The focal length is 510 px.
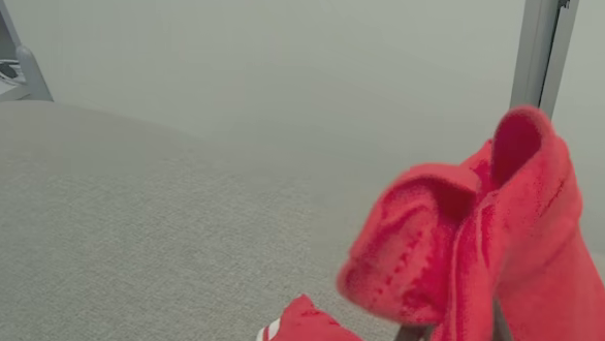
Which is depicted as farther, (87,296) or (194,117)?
(194,117)

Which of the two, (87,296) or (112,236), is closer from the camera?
(87,296)

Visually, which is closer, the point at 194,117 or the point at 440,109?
the point at 440,109

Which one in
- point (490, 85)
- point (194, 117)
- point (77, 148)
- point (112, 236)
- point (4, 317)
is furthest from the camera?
point (194, 117)

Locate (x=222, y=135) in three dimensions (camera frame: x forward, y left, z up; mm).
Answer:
(988, 133, 57)

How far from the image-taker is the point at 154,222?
417 mm

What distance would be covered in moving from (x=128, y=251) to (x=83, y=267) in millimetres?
28

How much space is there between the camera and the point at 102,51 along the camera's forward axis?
1071mm

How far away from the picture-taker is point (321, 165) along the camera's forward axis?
0.882m

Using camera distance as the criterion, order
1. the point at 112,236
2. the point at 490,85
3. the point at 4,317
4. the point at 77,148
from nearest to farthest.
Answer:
the point at 4,317 → the point at 112,236 → the point at 77,148 → the point at 490,85

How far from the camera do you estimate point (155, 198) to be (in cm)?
44.9

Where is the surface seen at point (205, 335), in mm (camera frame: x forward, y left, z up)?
(308, 55, -95)

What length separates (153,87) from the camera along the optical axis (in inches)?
40.79

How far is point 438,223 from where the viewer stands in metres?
0.088

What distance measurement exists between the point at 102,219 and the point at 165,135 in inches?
6.43

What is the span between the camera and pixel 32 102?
668mm

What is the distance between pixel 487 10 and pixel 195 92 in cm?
54.2

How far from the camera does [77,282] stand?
0.362m

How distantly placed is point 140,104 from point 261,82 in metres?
0.312

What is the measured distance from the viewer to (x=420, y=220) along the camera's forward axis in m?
0.088

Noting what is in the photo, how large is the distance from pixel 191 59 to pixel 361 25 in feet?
1.111

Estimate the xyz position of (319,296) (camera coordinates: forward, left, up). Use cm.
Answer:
(32.6, -0.9, -7.9)

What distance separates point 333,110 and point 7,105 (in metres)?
0.389
